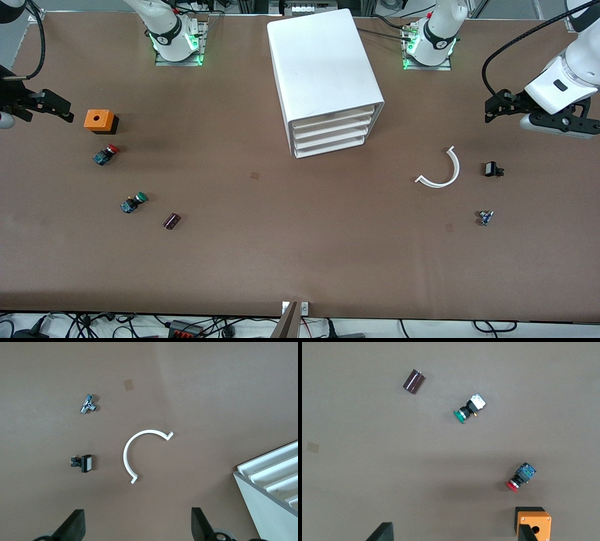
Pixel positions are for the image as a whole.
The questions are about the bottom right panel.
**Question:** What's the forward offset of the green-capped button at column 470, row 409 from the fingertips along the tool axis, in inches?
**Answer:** Roughly 15 in.

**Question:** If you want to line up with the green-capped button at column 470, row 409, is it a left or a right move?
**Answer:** Right.

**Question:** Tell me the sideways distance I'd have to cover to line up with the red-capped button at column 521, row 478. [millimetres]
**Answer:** Right: 141 mm.

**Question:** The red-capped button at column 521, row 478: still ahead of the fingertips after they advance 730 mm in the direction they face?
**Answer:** No.

